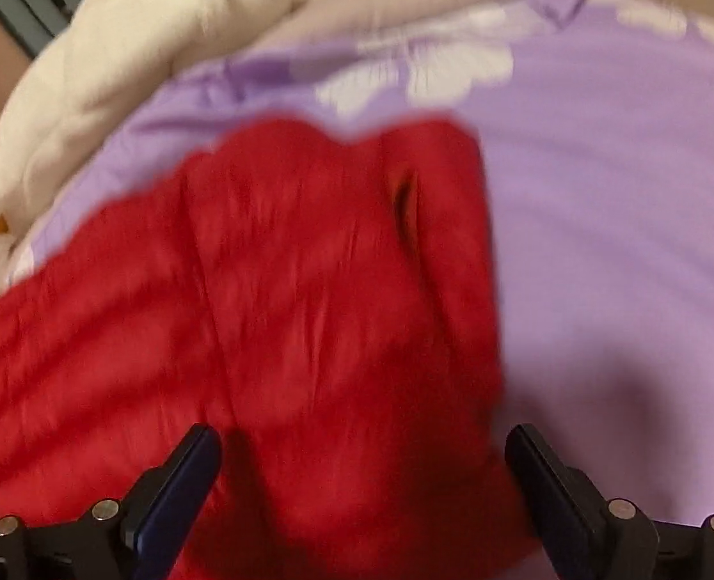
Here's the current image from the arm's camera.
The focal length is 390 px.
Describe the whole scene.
A red, padded-looking piece of fabric lies on a light purple cloth with white flower-like shapes. Cream-colored fabric is bunched up at the upper left. Two dark gripper fingers reach in from the bottom corners.

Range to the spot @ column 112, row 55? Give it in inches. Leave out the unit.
12.3

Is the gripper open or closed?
It is open.

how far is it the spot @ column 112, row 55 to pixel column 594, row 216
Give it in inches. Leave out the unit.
18.3

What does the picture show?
A red, quilted-looking fabric item lies on purple cloth with white shapes on it, between the two dark fingers of a gripper.

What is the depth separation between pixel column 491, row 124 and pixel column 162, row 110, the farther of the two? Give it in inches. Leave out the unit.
4.3

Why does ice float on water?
Ice is less dense than liquid water because water expands when it freezes.

